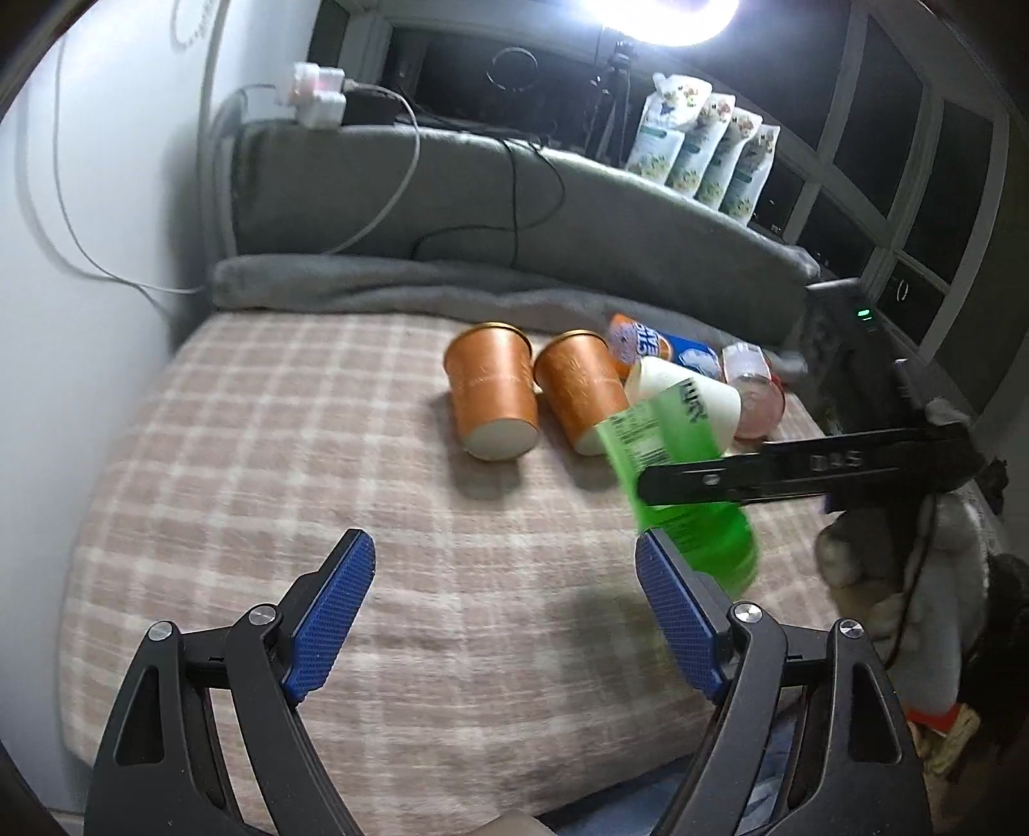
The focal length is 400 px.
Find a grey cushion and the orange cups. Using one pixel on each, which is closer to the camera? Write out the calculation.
Grey cushion: pixel (461, 189), depth: about 35.5 cm
Orange cups: pixel (491, 391), depth: about 25.8 cm
Compare the depths: 25.8 < 35.5
Closer to the camera: orange cups
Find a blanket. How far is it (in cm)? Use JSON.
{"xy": [290, 451], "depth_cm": 24.2}
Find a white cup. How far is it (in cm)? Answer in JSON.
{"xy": [720, 405], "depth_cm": 29.5}
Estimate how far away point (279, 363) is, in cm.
30.2
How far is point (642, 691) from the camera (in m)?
0.178
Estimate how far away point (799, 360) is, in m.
0.498
